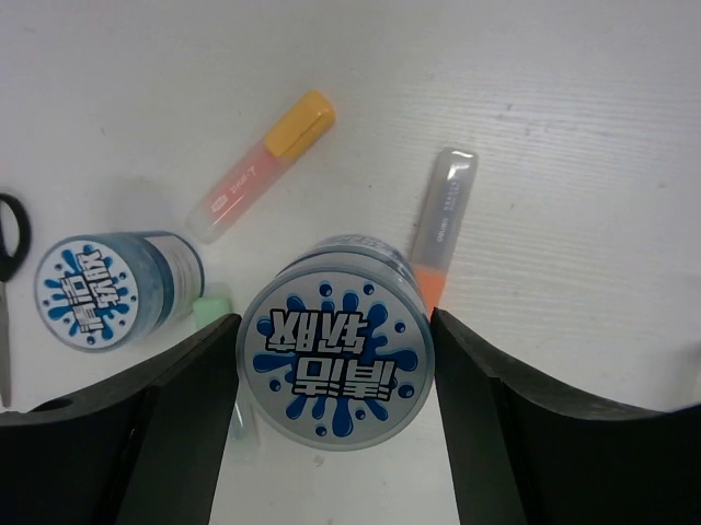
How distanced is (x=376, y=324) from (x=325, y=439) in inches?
1.68

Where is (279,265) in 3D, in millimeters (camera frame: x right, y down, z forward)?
(-48, 0, 283)

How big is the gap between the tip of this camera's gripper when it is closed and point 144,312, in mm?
131

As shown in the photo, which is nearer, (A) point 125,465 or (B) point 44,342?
(A) point 125,465

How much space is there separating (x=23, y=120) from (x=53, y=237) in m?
0.081

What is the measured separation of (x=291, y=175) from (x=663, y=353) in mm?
257

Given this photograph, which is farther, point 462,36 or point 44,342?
point 44,342

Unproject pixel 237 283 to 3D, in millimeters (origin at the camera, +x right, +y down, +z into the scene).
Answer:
(-77, 12, 288)

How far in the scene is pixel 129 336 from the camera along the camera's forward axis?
0.228m

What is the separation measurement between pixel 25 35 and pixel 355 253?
29.8 cm

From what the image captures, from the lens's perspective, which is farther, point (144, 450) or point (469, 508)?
point (469, 508)

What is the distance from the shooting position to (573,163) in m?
0.259

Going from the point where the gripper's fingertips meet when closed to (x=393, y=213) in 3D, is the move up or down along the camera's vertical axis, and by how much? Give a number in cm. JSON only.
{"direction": "up", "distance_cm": 5.2}

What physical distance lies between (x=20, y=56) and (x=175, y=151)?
0.406 feet

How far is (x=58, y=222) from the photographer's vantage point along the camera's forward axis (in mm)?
295

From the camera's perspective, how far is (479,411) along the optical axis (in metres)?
0.093

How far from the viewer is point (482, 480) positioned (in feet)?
0.299

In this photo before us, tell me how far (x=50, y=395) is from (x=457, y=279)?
30.0 centimetres

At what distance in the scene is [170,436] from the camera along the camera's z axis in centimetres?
8.7

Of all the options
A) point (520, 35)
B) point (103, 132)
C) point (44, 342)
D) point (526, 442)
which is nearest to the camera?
point (526, 442)

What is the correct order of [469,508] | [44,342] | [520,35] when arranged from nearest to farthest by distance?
[469,508] → [520,35] → [44,342]

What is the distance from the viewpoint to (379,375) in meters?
0.135

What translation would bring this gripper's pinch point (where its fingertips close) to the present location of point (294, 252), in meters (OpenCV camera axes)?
(-0.033, -0.028, 0.133)

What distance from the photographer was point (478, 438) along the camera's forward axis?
0.093 metres

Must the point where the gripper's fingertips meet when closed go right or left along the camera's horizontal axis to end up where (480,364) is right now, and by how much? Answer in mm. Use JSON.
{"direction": "right", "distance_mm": 33}

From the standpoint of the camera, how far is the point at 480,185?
0.266 metres

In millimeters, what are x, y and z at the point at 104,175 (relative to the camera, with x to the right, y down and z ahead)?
(-167, -61, 288)
